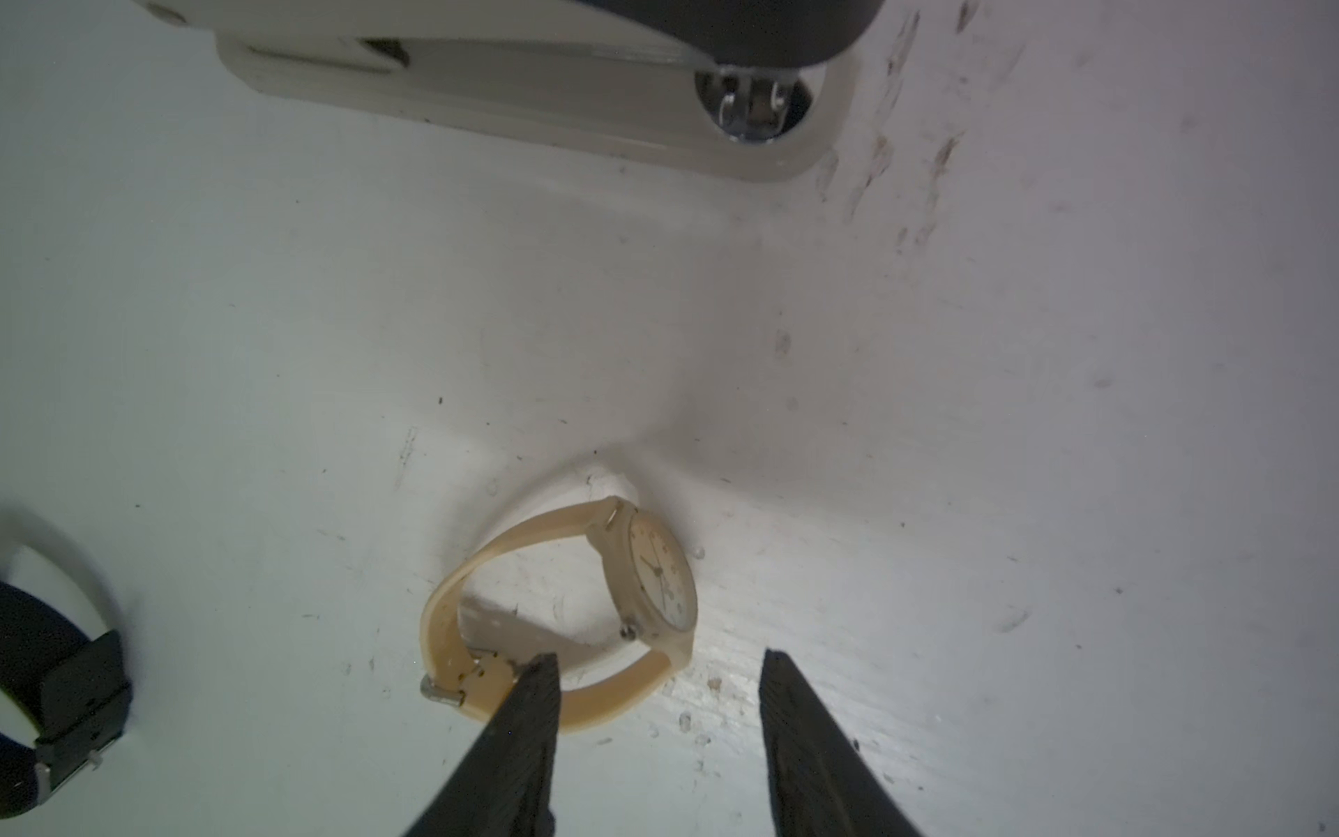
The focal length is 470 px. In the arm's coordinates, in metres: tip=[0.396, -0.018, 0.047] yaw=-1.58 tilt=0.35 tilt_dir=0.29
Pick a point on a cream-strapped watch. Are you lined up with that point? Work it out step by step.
Cream-strapped watch: pixel (648, 577)
Going straight down, the gripper lands at: (666, 651)
Offset right in the picture ≈ -0.004 m
Offset up in the picture ≈ 0.013 m
Picture right, in the arm's axes = (cos(yaw), sin(yaw)) = (cos(-1.58), sin(-1.58)) = (-0.009, -1.000)
Picture up, in the arm's axes = (-sin(yaw), cos(yaw)) = (1.000, -0.009)
Move = offset right × picture right + offset up × picture up = -0.004 × (-0.009, -1.000) + 0.013 × (1.000, -0.009) = (0.013, 0.004) m
New position = tip + move = (0.396, -0.018) + (0.013, 0.004) = (0.409, -0.014) m
Distance to move = √(0.013² + 0.004²) = 0.014 m
Lined up (within 0.02 m)? 0.014 < 0.02, so yes
